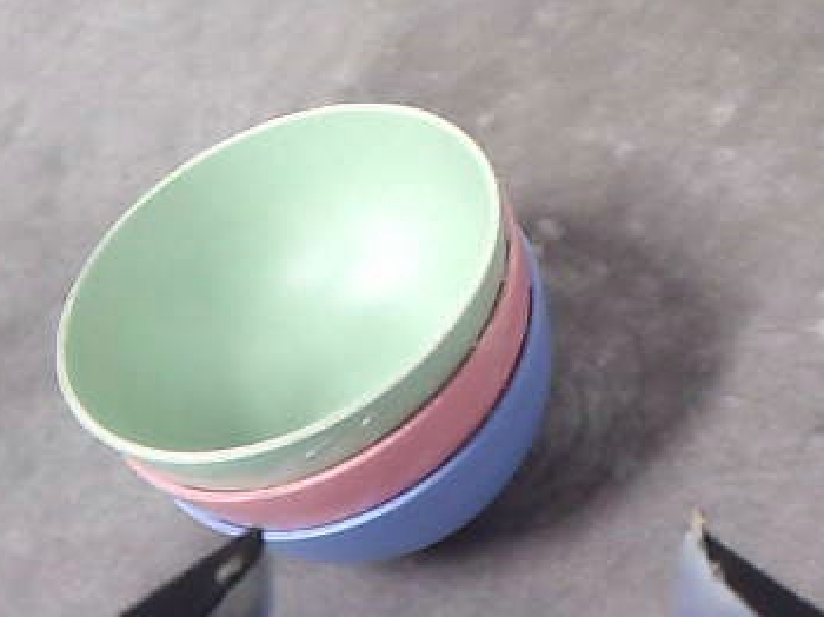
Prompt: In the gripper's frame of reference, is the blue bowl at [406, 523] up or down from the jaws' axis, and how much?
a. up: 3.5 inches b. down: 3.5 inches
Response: b

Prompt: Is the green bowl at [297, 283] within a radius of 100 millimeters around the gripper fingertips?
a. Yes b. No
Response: b

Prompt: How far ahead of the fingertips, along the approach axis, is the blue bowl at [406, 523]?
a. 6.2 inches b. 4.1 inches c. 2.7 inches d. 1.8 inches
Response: a

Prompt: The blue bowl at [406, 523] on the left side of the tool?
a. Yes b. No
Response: a

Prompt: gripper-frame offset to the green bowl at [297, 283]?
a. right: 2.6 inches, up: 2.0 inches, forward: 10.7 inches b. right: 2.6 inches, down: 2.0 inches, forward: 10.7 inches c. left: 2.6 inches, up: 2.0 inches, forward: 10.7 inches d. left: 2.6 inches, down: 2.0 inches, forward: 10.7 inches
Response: d

